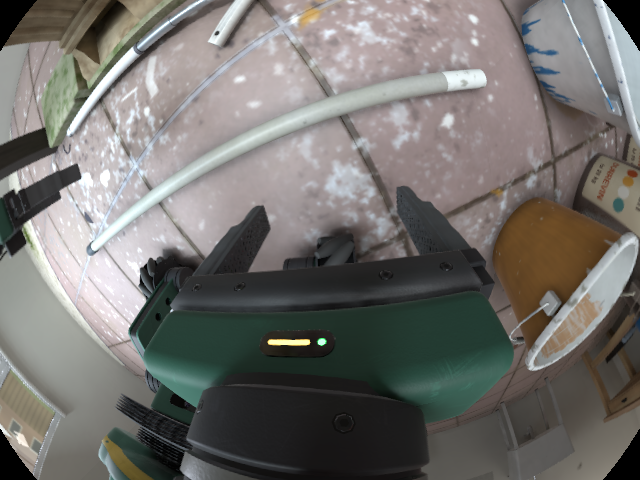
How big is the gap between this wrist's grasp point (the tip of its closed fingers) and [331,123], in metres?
0.191

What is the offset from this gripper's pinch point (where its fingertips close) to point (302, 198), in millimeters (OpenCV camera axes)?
(-38, -43, 187)

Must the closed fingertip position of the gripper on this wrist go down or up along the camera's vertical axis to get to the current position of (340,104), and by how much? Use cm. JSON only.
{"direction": "up", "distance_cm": 15.5}

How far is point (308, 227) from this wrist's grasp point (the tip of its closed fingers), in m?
0.217

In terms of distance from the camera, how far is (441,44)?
0.701 ft

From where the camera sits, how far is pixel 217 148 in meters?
0.305

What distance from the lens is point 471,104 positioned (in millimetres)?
257

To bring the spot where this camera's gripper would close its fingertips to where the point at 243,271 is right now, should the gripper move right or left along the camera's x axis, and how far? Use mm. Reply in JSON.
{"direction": "left", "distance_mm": 58}

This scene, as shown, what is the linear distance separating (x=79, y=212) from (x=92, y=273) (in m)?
0.311

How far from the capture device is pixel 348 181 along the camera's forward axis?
350mm

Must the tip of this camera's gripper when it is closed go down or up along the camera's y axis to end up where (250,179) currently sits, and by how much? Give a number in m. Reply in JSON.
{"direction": "up", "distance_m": 0.076}

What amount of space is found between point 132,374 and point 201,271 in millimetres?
2476

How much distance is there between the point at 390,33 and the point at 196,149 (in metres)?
0.372

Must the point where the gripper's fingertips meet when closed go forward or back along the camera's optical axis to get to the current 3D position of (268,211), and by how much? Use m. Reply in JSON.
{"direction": "forward", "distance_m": 0.204}

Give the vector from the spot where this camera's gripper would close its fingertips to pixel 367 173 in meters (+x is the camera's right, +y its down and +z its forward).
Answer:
(0.067, -0.079, 0.157)

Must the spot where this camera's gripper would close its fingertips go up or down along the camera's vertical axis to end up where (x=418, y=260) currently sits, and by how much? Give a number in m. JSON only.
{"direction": "down", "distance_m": 0.033}

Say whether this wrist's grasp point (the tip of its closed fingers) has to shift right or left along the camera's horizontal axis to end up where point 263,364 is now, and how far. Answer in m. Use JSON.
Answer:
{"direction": "left", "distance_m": 0.022}

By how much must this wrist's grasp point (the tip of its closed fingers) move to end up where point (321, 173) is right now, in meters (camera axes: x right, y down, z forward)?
(-0.006, -0.080, 0.163)

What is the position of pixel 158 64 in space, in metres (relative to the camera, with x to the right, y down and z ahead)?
(-0.296, -0.322, 0.242)

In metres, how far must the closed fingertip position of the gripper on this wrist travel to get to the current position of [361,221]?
0.211
